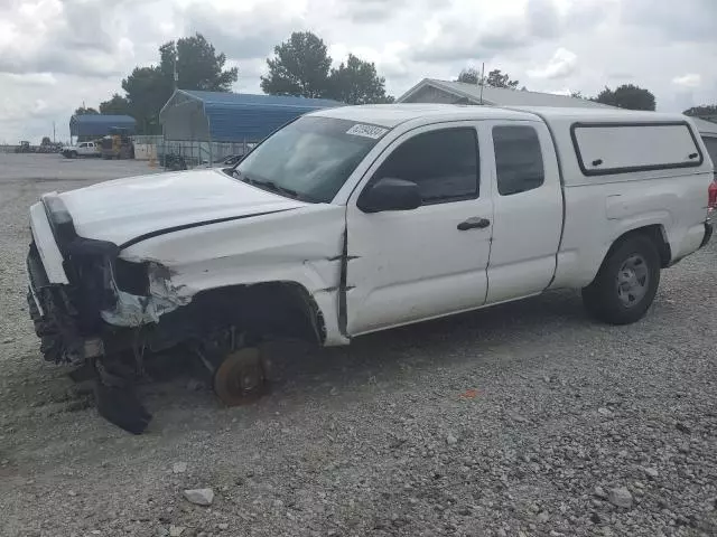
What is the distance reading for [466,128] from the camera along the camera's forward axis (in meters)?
4.82

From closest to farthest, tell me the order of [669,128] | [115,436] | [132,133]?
[115,436], [669,128], [132,133]

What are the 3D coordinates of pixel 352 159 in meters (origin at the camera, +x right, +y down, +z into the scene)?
(-0.04, -0.72, 4.43)

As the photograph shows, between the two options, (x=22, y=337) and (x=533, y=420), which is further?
(x=22, y=337)

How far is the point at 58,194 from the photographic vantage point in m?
4.74

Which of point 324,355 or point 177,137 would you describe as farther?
point 177,137

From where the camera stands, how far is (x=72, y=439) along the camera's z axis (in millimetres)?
3785

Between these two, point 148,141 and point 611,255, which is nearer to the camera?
point 611,255

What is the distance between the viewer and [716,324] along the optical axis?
6.09m

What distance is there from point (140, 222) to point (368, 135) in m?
1.66

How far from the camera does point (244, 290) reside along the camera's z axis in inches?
158

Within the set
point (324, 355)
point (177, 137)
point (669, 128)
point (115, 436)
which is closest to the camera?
point (115, 436)

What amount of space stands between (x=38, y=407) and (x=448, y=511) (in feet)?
8.51

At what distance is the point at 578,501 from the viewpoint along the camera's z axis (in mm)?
3299

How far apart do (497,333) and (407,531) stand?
9.47 feet

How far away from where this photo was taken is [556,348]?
5391 mm

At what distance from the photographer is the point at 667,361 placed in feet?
16.9

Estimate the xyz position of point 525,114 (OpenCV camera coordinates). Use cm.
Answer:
(131, -121, 524)

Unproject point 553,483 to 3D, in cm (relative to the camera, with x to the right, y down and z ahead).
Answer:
(100, 111, 344)

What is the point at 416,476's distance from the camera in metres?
3.49

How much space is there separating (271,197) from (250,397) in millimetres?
1285

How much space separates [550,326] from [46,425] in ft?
13.5

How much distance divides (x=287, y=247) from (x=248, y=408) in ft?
3.51
